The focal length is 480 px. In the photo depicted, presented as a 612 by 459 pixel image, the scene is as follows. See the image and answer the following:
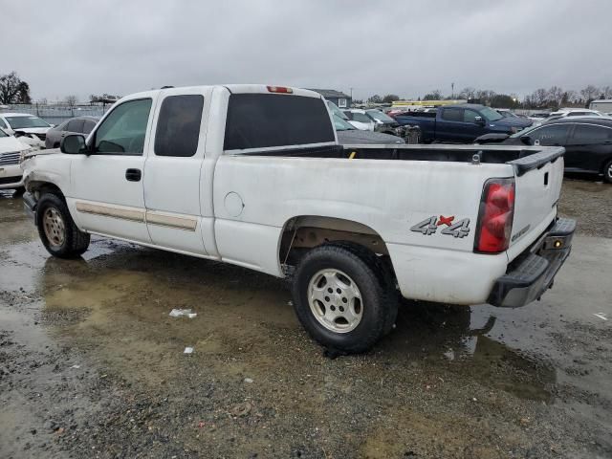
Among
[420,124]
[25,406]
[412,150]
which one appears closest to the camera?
[25,406]

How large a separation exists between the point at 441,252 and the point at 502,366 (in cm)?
111

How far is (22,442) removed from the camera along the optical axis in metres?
2.66

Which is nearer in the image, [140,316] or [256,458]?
[256,458]

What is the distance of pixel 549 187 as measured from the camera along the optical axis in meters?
3.54

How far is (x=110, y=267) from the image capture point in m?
5.64

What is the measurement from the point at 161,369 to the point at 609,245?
5.88m

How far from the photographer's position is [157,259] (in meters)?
5.91

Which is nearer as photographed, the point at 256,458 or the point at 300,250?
the point at 256,458

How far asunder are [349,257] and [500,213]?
1.02m

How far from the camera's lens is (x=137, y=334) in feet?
12.8

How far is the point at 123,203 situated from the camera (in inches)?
183

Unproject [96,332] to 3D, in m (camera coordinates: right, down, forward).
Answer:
(-1.73, 0.85, 3.95)

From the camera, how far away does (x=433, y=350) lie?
3643 mm

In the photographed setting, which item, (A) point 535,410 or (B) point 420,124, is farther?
(B) point 420,124

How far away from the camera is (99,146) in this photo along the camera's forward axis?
495 cm

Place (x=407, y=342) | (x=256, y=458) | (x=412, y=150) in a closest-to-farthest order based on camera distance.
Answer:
(x=256, y=458)
(x=407, y=342)
(x=412, y=150)

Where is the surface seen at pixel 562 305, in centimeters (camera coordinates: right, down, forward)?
(236, 70, 441)

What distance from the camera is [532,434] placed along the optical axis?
2660 mm

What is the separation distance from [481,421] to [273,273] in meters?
1.80

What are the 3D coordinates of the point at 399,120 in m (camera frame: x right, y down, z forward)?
(4.05, -4.75, 20.81)

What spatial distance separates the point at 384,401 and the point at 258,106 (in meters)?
2.71

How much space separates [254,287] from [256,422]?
2.22m
